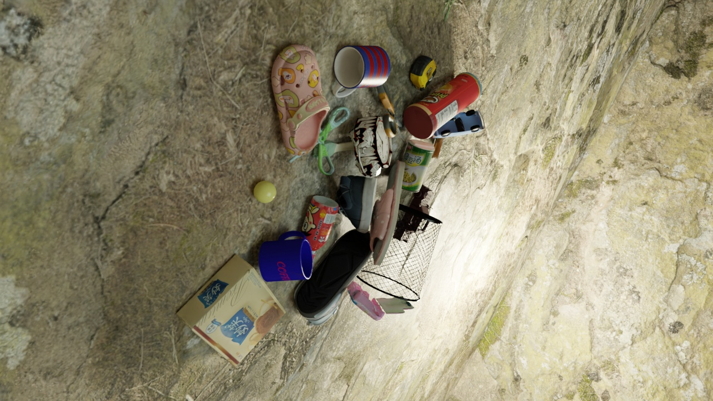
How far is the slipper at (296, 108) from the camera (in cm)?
86.2
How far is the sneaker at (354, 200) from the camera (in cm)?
112.7
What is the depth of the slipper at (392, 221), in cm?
119.2
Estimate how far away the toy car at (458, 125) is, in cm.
130.6
